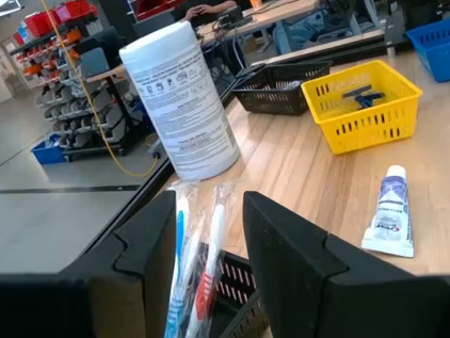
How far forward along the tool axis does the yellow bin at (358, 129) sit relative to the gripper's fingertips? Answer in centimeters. 29.0
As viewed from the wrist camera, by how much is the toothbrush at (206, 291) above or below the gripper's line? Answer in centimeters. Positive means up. -13.3
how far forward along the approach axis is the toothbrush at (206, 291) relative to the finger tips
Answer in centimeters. 11.0
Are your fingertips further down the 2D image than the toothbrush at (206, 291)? no
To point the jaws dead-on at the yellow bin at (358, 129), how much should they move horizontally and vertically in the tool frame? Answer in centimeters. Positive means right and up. 19.8, -6.0
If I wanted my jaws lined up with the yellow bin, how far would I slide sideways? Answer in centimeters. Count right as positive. 19.8
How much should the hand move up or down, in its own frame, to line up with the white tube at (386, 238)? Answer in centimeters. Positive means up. -11.3
